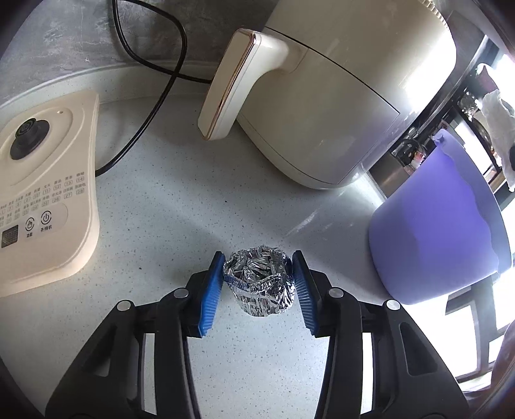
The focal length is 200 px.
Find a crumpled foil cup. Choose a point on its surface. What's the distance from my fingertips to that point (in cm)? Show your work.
Where the fingertips would meet: at (256, 258), depth ≈ 13.1 cm
Crumpled foil cup: at (259, 280), depth ≈ 10.5 cm
Forward = object depth - fingertip depth = 10.5 - 13.1 = -2.6 cm
Right of the fingertips ≈ 0.2 cm
Down from the fingertips ≈ 0.6 cm
Straight-line distance = sqrt(forward^2 + right^2 + down^2) = sqrt((-2.6)^2 + 0.2^2 + 0.6^2) = 2.7 cm
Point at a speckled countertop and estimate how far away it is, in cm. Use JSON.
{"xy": [180, 206], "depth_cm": 15.5}
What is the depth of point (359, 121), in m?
0.142
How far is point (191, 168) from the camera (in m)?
0.181
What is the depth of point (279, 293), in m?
0.104
